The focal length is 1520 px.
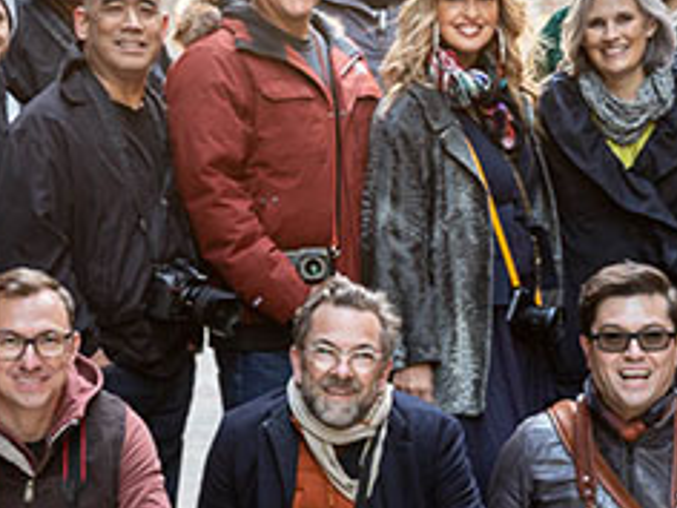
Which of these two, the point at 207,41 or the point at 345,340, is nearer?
the point at 345,340

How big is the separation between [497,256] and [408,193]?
0.89 feet

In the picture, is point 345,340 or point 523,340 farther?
point 523,340

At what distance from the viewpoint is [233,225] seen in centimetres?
369

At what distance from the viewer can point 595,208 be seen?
3904 millimetres

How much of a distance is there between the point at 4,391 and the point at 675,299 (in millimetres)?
1461

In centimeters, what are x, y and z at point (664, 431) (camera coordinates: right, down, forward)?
(70, 38, 330)

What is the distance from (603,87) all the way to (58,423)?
1627 millimetres

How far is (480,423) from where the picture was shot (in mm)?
3772

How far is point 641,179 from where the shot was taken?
3887 mm

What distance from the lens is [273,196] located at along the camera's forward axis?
379 centimetres

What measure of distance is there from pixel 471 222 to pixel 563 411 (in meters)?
0.59

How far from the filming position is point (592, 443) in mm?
3310

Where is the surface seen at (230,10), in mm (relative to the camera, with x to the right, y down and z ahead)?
(-276, -624, 3900)

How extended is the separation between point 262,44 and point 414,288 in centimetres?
71

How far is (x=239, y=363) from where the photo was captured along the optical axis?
12.7 ft

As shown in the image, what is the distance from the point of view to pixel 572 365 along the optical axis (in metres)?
3.92

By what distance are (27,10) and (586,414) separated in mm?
2106

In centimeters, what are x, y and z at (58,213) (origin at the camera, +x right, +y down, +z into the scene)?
(-67, -10, 365)

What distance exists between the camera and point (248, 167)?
3.81 m
